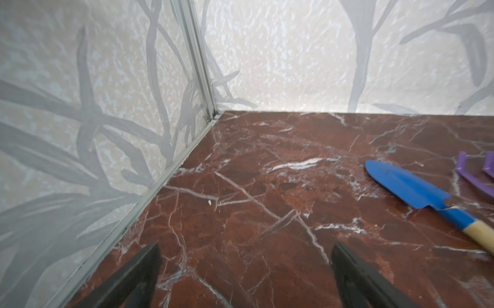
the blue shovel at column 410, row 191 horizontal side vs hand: right
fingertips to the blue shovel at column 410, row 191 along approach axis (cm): 11.1
